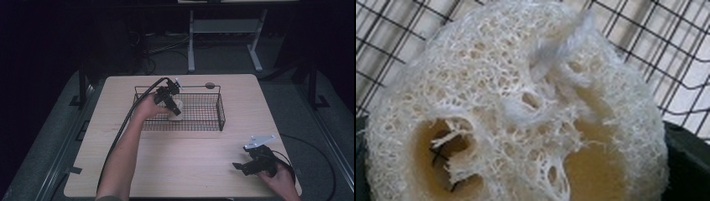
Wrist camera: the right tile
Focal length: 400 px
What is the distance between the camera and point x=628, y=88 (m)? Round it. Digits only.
0.08
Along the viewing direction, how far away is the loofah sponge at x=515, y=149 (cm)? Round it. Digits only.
7
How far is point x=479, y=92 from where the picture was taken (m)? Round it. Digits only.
0.07
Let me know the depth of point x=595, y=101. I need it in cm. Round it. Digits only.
8
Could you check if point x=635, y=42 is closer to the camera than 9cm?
No
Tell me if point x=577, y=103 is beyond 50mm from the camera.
Yes
